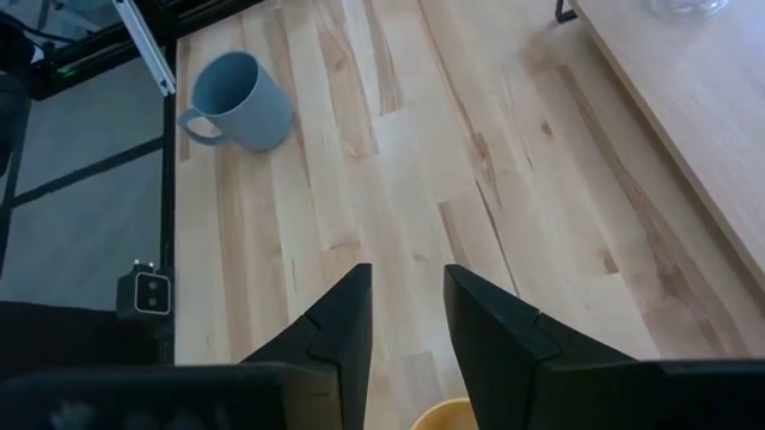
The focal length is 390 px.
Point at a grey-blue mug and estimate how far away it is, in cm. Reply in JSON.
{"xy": [240, 84], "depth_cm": 46.2}
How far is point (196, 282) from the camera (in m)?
0.447
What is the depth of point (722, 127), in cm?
30.7
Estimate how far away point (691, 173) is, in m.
0.305
